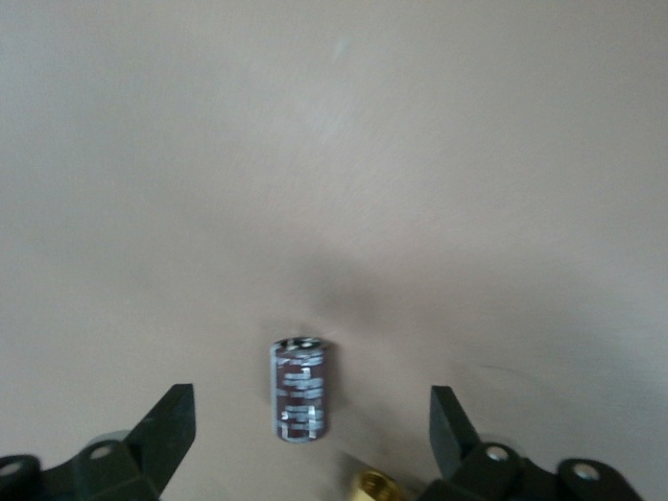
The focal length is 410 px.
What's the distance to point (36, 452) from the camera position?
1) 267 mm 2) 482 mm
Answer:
1
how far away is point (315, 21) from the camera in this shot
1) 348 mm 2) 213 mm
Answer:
2
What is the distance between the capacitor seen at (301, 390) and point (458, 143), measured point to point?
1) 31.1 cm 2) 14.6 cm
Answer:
2
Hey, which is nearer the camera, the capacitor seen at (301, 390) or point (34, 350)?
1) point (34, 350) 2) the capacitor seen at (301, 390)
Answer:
2
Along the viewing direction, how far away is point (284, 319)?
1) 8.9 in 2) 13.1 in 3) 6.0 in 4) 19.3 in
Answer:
1
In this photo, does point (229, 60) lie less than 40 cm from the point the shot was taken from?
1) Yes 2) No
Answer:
1
